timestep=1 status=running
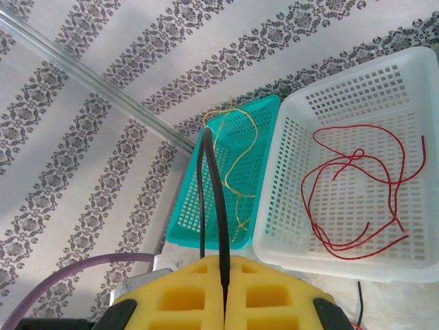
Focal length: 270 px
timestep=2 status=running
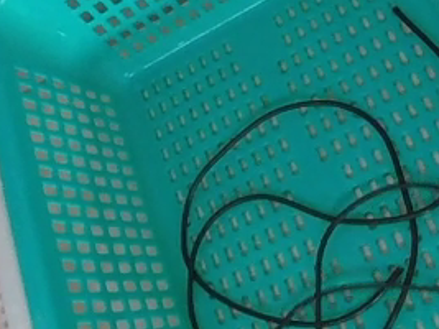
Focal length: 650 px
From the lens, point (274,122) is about thirty-nine centimetres away.
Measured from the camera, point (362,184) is thirty-six centimetres away.
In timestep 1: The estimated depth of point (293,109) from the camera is fifty-six centimetres.
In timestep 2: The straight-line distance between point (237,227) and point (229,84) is nine centimetres.
